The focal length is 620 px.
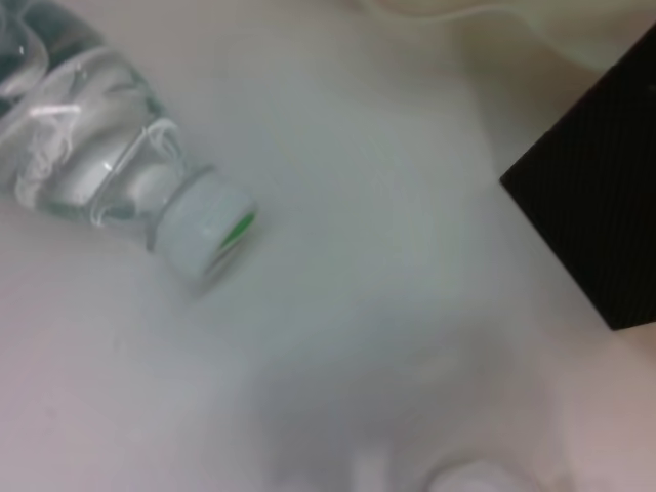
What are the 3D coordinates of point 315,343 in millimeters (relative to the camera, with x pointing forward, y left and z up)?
(218, 7, -34)

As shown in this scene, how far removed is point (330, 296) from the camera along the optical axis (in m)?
0.22

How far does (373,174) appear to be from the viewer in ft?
0.78

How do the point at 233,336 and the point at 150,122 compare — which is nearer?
the point at 150,122

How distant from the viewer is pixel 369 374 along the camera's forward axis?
21.8 centimetres

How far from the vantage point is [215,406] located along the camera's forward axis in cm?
20.9

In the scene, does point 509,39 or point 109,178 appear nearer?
point 109,178

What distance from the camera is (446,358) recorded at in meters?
0.22

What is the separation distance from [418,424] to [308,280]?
2.49 inches

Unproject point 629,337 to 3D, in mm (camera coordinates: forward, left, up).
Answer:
(231, -109, -33)

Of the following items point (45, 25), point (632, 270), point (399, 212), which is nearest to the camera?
point (45, 25)

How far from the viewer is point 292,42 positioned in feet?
0.81

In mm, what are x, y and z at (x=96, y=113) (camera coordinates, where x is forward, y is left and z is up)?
(178, 68, 38)

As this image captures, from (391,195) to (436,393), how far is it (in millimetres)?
74

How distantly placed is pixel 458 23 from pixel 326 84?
0.06 meters

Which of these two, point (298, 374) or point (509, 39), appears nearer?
point (298, 374)

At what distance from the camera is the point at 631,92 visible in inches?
6.31

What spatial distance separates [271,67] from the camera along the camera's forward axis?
0.24m

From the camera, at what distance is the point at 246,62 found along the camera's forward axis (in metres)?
0.24

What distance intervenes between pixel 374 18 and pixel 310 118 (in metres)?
0.05

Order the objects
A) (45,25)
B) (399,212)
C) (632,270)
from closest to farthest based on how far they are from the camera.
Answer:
(45,25), (632,270), (399,212)

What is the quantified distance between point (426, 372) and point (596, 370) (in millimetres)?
62

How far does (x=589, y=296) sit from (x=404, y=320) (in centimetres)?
7.0
